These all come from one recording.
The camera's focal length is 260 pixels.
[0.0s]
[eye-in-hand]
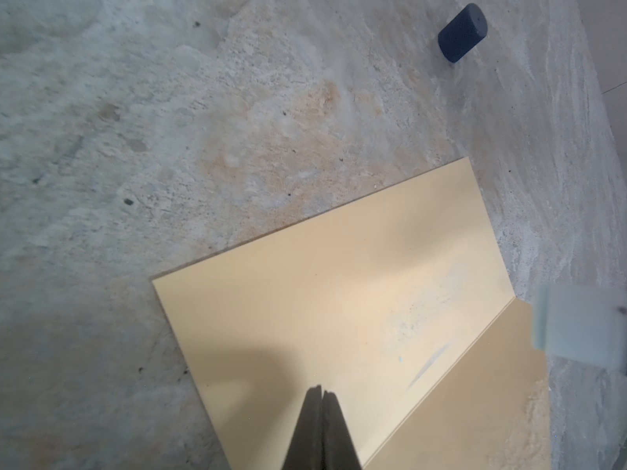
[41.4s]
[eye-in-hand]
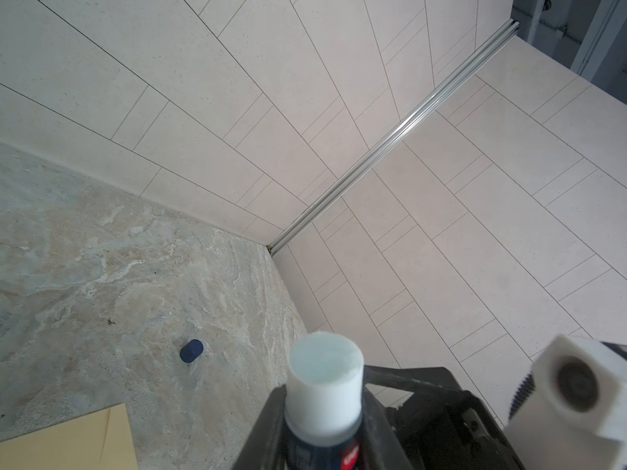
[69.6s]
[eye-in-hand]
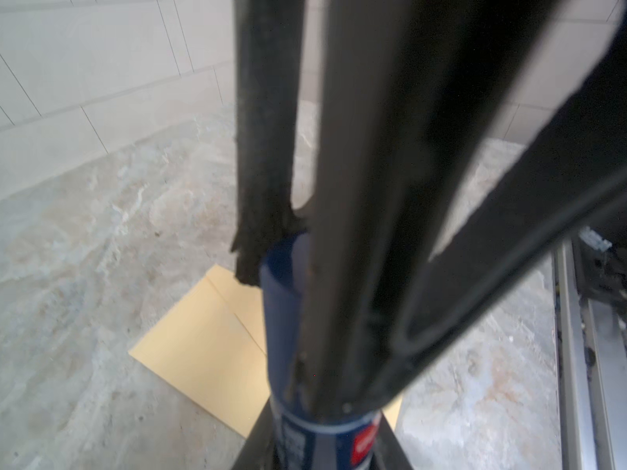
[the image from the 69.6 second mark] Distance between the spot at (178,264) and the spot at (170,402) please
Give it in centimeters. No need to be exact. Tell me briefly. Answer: Roughly 14cm in a straight line.
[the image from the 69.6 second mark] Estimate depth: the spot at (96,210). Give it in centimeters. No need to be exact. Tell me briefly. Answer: 38cm, roughly.
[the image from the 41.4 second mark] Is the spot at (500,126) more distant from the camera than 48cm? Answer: yes
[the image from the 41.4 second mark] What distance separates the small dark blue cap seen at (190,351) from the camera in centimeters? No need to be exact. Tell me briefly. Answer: Maybe 40cm.
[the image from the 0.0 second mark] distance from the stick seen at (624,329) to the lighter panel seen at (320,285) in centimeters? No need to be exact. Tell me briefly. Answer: The distance is about 10cm.
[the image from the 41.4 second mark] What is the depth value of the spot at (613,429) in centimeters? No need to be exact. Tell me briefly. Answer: Close to 10cm.
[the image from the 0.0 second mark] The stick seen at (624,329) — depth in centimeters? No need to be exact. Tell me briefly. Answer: Roughly 7cm from the viewpoint.
